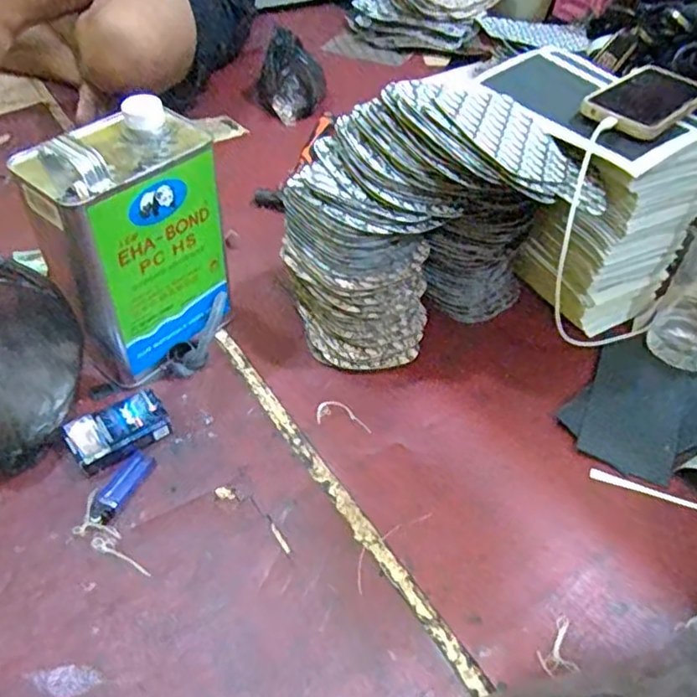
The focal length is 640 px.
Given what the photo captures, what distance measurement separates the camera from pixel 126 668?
519mm

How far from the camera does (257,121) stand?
1230 mm

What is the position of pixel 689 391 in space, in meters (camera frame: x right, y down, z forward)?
(0.403, 0.051, 0.750)

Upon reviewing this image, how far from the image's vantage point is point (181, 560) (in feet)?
1.921

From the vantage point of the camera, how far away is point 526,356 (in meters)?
0.780

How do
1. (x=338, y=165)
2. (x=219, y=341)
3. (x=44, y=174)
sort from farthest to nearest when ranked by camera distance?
(x=219, y=341) > (x=338, y=165) > (x=44, y=174)

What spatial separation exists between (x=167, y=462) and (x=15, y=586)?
0.171 metres

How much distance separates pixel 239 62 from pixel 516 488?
1163 millimetres

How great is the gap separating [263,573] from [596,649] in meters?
0.293

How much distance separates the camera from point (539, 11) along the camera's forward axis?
4.929ft

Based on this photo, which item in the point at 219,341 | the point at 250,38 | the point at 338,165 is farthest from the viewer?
the point at 250,38

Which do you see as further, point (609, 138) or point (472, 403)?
point (472, 403)

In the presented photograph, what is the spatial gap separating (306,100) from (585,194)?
704 mm

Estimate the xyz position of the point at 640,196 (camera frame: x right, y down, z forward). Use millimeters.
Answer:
(303, -158, 658)

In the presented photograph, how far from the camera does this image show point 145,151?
0.623m

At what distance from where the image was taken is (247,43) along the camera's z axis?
1414mm

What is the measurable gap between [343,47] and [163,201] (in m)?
1.015

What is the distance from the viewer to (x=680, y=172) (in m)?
0.668

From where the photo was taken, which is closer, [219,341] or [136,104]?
[136,104]

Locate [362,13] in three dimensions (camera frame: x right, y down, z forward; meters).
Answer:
(0.033, -0.794, 1.507)

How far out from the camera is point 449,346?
0.785 m

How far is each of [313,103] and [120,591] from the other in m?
0.918
